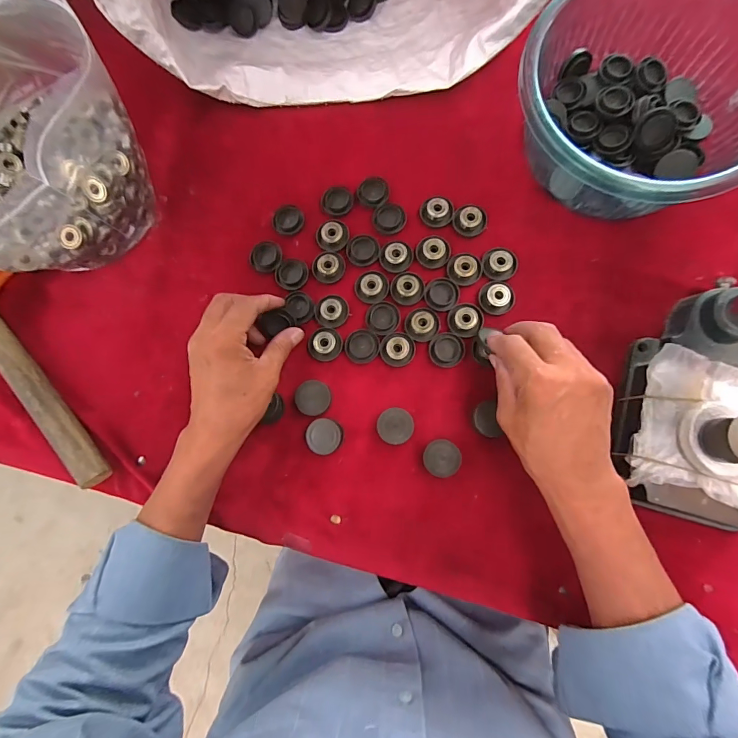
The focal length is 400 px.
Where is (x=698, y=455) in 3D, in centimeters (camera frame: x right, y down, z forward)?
(25.4, 6.7, 30.8)

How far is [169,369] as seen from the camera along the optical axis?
1.318 ft

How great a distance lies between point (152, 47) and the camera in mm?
388

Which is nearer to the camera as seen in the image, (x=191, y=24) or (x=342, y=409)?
(x=342, y=409)

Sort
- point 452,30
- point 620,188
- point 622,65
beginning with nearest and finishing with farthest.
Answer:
point 620,188 → point 622,65 → point 452,30

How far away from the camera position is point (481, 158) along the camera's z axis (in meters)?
0.418

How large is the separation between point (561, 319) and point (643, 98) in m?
0.222

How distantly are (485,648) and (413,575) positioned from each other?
0.147 m

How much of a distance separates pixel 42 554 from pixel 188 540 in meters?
1.231

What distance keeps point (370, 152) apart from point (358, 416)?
0.918ft

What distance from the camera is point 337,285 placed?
0.403m

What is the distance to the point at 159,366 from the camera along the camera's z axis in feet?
1.315

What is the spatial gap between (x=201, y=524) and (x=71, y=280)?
0.299 meters

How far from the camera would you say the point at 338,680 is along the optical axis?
1.105 feet

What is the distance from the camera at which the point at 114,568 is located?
30.4 cm

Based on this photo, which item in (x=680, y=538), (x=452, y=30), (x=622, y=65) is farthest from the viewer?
(x=452, y=30)

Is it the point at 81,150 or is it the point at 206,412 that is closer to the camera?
the point at 206,412

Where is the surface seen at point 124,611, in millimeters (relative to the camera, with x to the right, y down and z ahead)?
(-182, 180, 297)

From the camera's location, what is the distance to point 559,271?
1.272 ft

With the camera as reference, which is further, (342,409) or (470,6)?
(470,6)

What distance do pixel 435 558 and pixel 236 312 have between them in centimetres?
28.0

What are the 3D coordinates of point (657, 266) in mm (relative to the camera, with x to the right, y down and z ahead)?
(279, -100, 387)

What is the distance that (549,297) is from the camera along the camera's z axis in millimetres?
382
